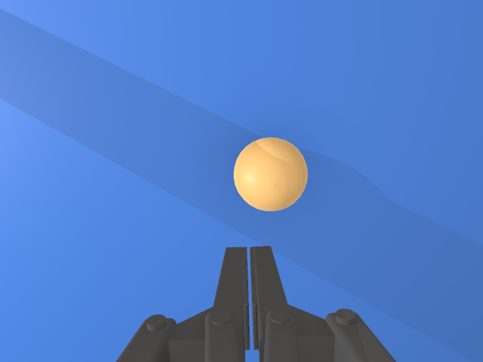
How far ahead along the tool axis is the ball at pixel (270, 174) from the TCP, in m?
0.085 m.

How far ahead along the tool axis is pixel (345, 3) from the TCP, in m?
0.122 m.

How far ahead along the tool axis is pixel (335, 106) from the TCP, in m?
0.124 m.

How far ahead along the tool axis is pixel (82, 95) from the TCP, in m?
0.129 m.

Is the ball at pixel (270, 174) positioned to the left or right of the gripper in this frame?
Right.

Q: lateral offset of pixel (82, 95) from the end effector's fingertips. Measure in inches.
Left: 3.9 in.

